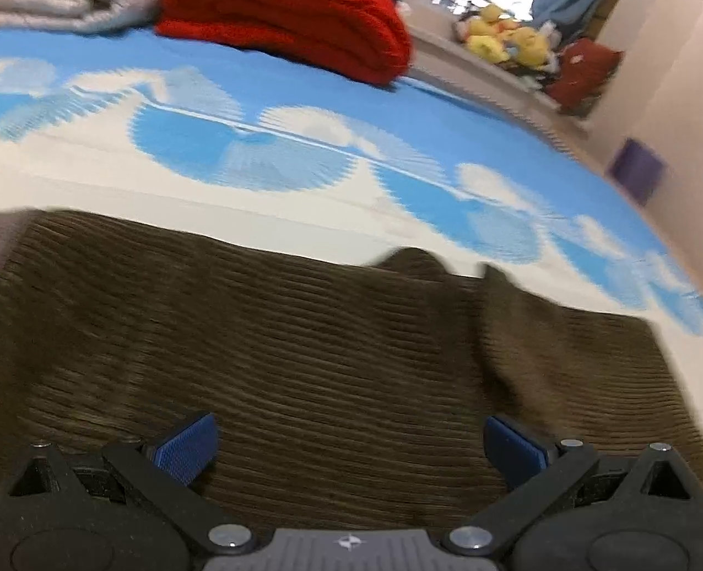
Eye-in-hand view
(1) Under 70 cm from the camera, pixel (367, 255)?
A: No
B: Yes
Solution: B: Yes
(2) Under 40 cm from the camera, pixel (328, 497)?
A: No
B: Yes
Solution: B: Yes
(3) Under 100 cm from the camera, pixel (564, 243)?
A: Yes
B: No
Solution: A: Yes
(4) Under 100 cm from the camera, pixel (633, 261)?
A: No
B: Yes
Solution: B: Yes
(5) Under 30 cm from the camera, pixel (97, 216)?
A: Yes
B: No
Solution: A: Yes
